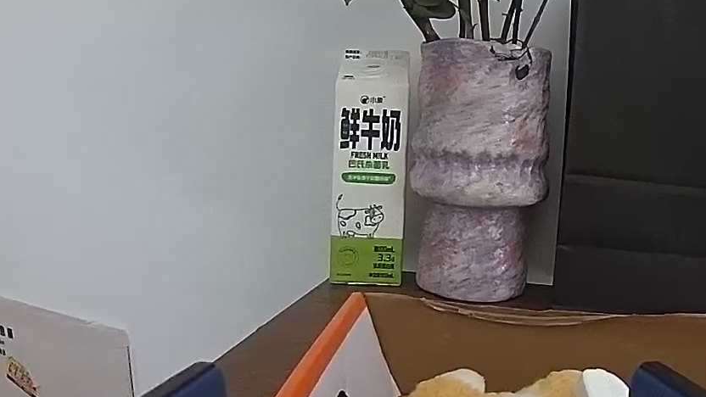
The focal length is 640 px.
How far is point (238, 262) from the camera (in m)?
0.767
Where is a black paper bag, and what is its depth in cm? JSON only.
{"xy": [704, 81], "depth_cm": 52.2}
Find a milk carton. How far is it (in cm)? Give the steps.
Location: (365, 200)
Edges: (333, 165), (404, 168)
Size in pixels = sqrt((404 - 333)^2 + (168 - 165)^2) = 71 px
Real size ≈ 6.9 cm
Distance = focal length * real size / size in pixels = 640 * 6.9 / 71 = 62.2 cm
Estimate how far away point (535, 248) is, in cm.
64.1
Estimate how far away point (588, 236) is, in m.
0.556
